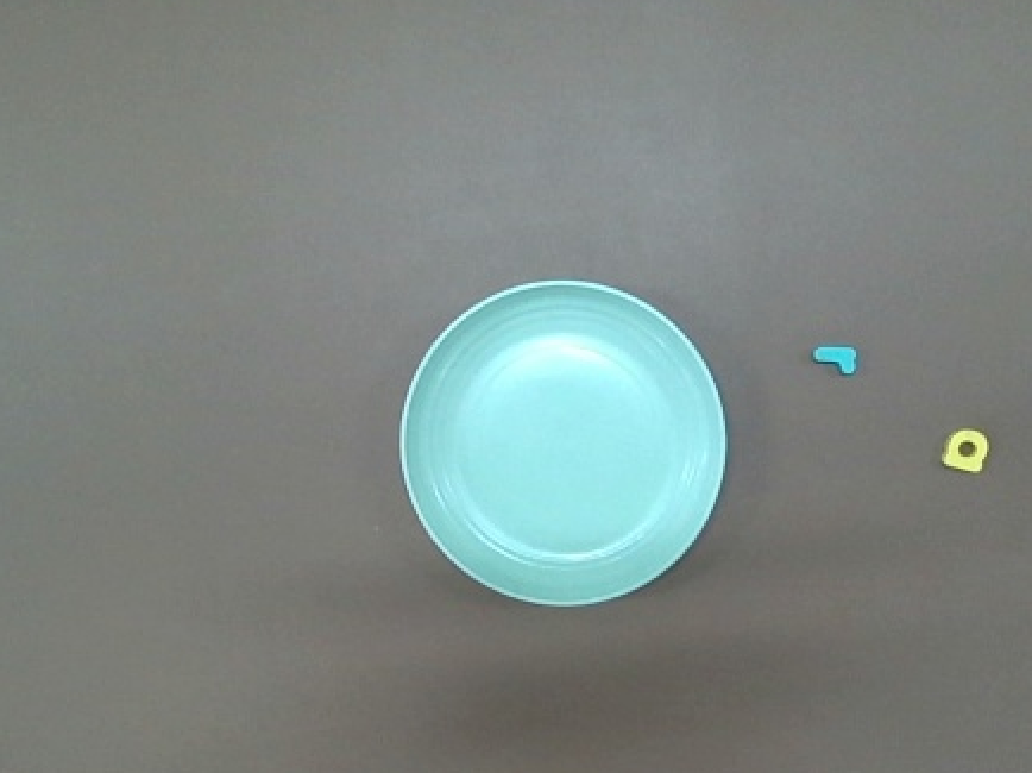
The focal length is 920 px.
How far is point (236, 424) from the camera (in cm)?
58.7
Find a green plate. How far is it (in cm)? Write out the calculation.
Position in the image: (564, 417)
Opposite edges: (563, 281), (563, 605)
Apparent size = 605 − 281 = 324 px
True size ≈ 19.7 cm
Depth = focal length × true size / apparent size = 920 × 19.7 / 324 = 55.9 cm
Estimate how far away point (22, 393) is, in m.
0.589
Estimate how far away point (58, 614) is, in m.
0.615
